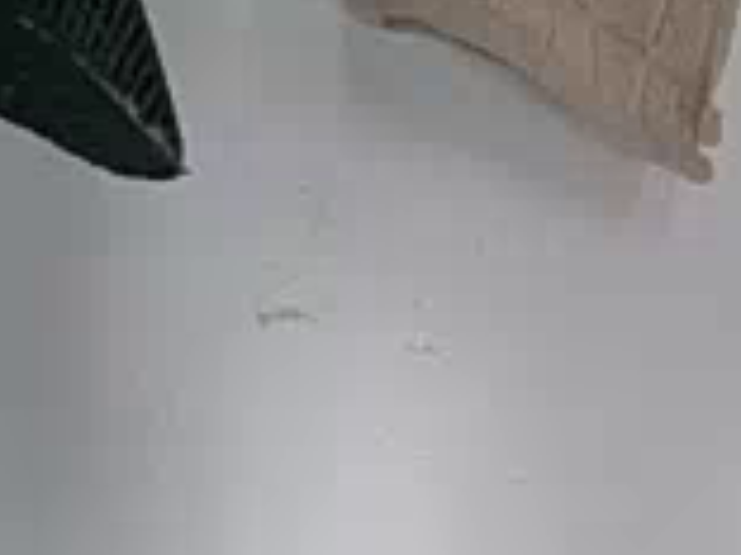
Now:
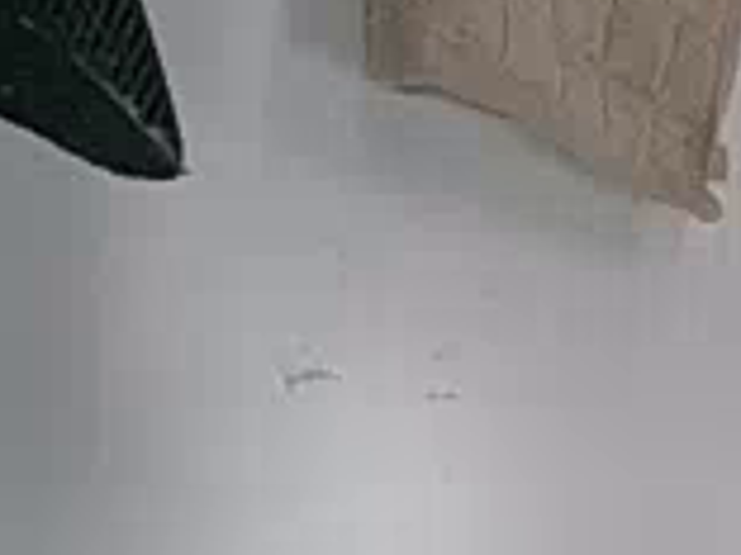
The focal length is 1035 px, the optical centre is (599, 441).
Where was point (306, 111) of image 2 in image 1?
[287, 42]
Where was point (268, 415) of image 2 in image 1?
[239, 353]
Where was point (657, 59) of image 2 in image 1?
[652, 13]
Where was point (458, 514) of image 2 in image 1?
[434, 469]
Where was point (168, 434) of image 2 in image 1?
[134, 366]
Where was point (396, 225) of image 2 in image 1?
[378, 166]
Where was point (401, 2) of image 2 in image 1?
out of view
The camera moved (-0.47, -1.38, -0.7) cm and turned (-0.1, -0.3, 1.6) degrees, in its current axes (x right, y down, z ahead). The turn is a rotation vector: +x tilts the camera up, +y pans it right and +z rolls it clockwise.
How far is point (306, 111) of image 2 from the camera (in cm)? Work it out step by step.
In image 1: (287, 42)
Lens distortion: small
Without the rotation = (287, 42) rotated by (0.1, 0.3, -1.6) degrees = (282, 49)
Parallax in y = 49 - 111 = -62 px
Pixels from centre = 49 - 441 = -392 px
Depth = (focal length * move down - pixels from centre * move ahead) / parallax = (1035 * (-1.38) - (-392) * (-0.7)) / (-62) = (-1428.3 - 274.4) / (-62) = -1702.7 / (-62) = 27.5 cm
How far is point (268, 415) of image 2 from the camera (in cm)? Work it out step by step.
In image 1: (239, 353)
Lens distortion: small
Without the rotation = (239, 353) rotated by (0.1, 0.3, -1.6) degrees = (243, 361)
Parallax in y = 361 - 415 = -54 px
Pixels from centre = 361 - 441 = -80 px
Depth = (focal length * move down - pixels from centre * move ahead) / parallax = (1035 * (-1.38) - (-80) * (-0.7)) / (-54) = (-1428.3 - 56) / (-54) = -1484.3 / (-54) = 27.5 cm
